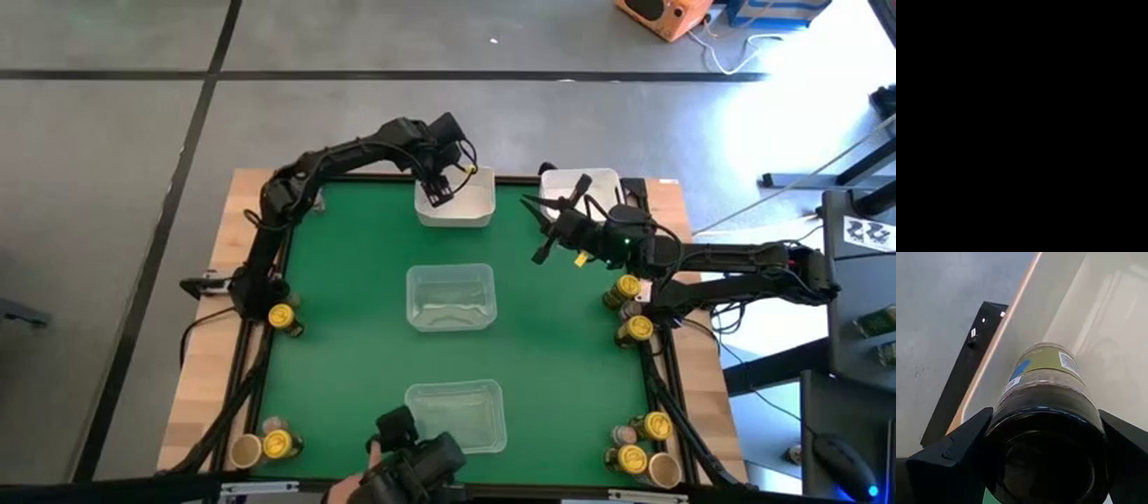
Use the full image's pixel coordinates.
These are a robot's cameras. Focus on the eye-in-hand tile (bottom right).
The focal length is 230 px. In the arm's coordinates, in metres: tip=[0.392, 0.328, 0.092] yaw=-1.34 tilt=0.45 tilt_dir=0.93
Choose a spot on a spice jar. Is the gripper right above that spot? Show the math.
Spice jar: pixel (1046, 402)
Where the gripper would land: (1036, 419)
Gap right in the image ~ 0.011 m
Gap up in the image ~ 0.013 m
Image right, in the arm's axes = (cos(yaw), sin(yaw)) = (cos(-1.34), sin(-1.34)) = (0.229, -0.973)
Image up, in the arm's axes = (-sin(yaw), cos(yaw)) = (0.973, 0.229)
Move = gap right * image right + gap up * image up = 0.011 * (0.229, -0.973) + 0.013 * (0.973, 0.229) = (0.015, -0.008) m
Goal = tip + move = (0.392, 0.328) + (0.015, -0.008) = (0.407, 0.320) m
Distance to move = sqrt(0.015**2 + (-0.008)**2) = 0.017 m
Lined up (within 0.02 m)? 0.017 < 0.02, so yes
